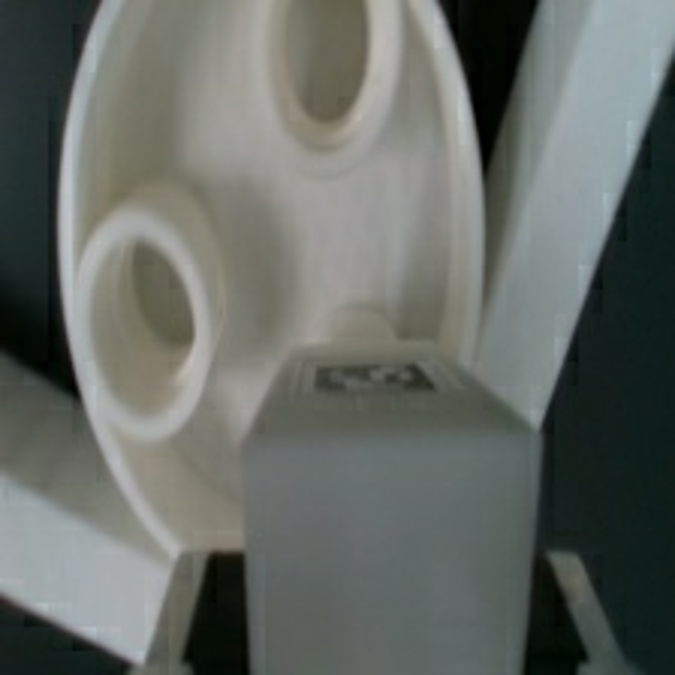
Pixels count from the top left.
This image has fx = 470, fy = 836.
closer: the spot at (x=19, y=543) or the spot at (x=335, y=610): spot at (x=335, y=610)
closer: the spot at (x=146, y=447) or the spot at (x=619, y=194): spot at (x=619, y=194)
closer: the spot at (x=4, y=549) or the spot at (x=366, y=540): spot at (x=366, y=540)
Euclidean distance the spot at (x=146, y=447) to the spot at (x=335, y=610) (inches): 3
